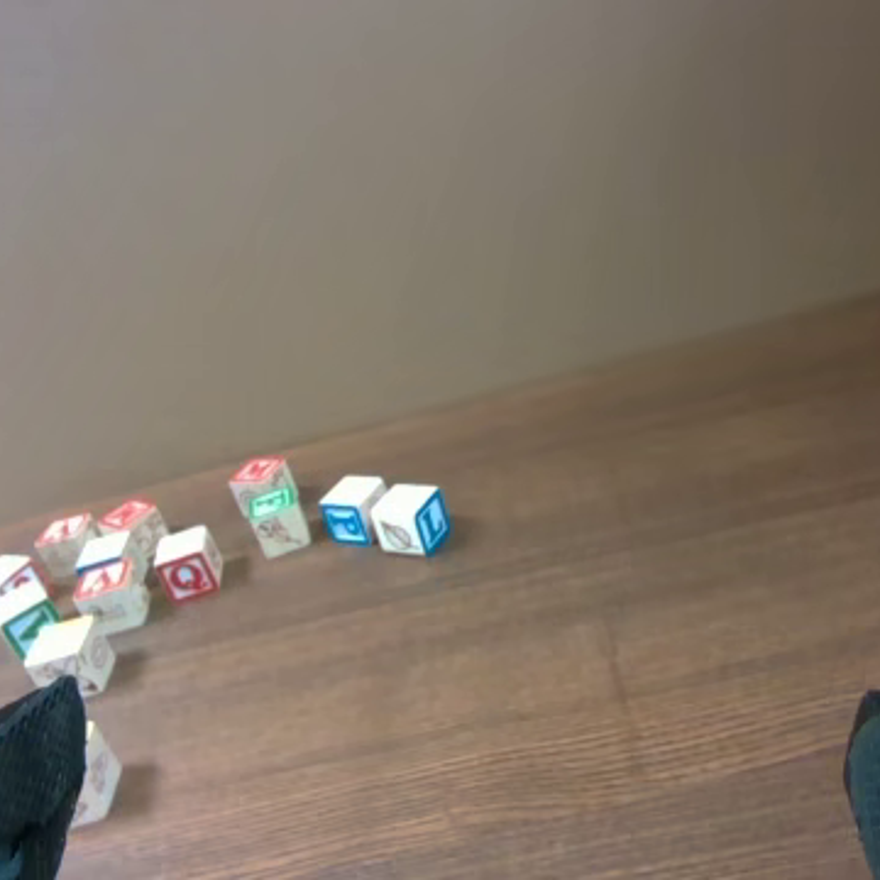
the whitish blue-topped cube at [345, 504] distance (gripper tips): 385 mm
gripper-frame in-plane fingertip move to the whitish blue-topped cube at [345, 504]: left by 75 mm, then down by 162 mm
